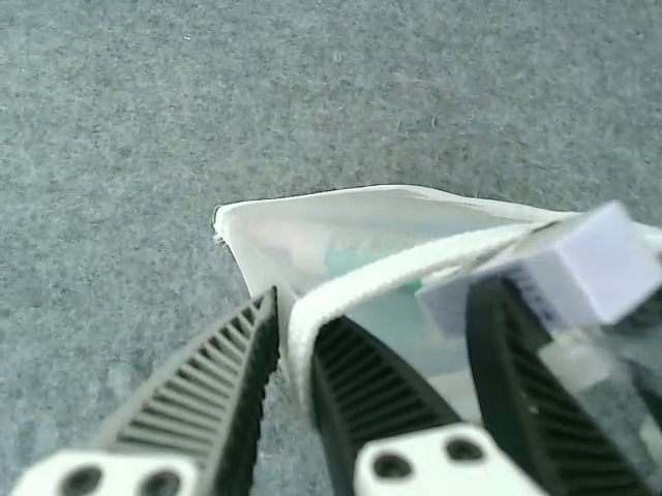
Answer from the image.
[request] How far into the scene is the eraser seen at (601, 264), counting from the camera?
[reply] Depth: 11.8 centimeters.
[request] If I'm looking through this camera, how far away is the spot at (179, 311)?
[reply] About 27.5 centimeters from the camera.
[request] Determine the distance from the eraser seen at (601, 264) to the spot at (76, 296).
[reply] They're about 26.5 centimeters apart.
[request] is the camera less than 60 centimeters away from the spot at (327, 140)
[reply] yep
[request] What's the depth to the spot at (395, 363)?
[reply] Maybe 10.3 centimeters.
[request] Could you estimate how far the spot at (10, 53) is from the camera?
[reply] I'd say 29.8 centimeters.
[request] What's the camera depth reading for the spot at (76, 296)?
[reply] Approximately 27.1 centimeters.
